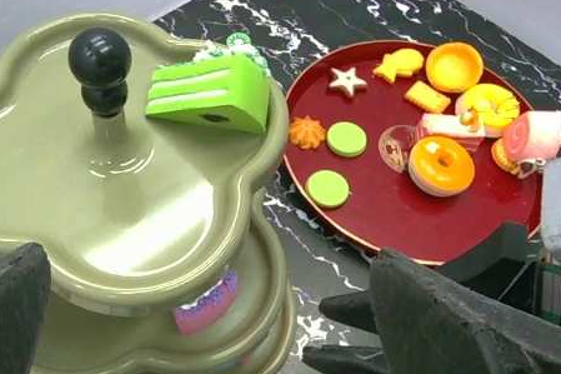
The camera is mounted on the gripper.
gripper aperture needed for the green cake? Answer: approximately 3.9 cm
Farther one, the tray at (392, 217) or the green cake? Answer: the tray
